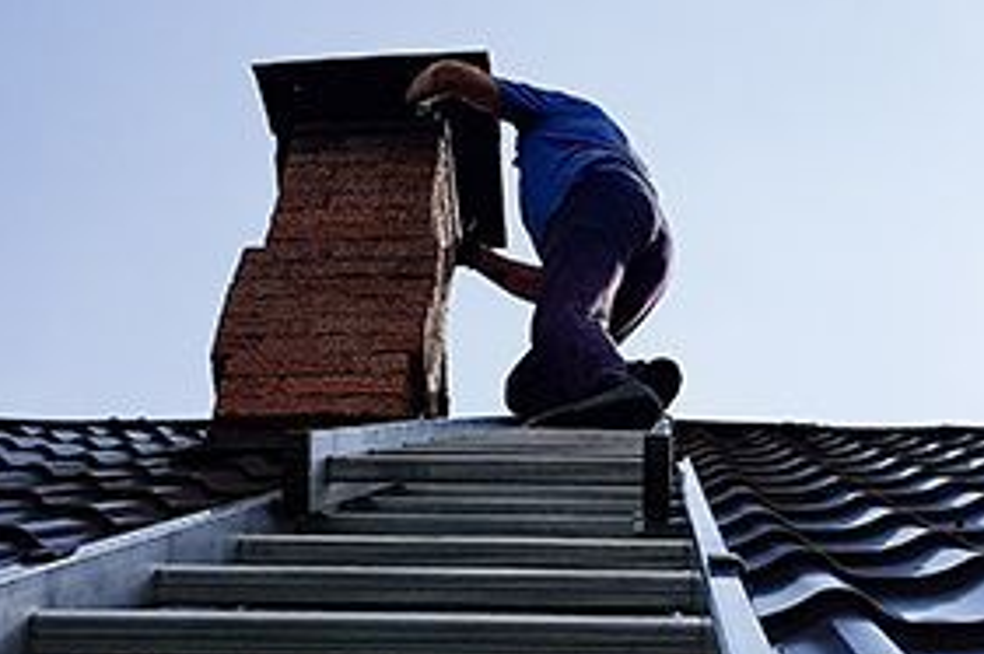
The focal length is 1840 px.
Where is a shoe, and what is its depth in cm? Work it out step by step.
Location: (607, 410)
Endpoints: (527, 421), (663, 403)
Span in pixels = √((663 − 527)² + (421 − 403)²) = 137 px
Physical span ≈ 34.9 cm
Depth = focal length × physical span / span in pixels = 1840 × 34.9 / 137 = 468.7 cm
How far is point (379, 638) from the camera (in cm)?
253.4
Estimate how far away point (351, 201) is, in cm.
571.1
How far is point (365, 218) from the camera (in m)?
5.668
